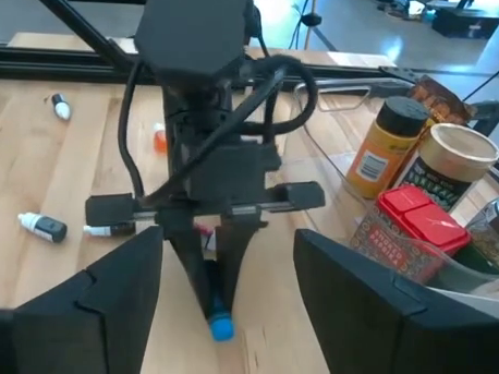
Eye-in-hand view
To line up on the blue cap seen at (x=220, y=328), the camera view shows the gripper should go down.
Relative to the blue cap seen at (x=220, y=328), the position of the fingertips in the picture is higher.
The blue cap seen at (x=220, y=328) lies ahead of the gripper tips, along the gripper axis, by 102 millimetres.
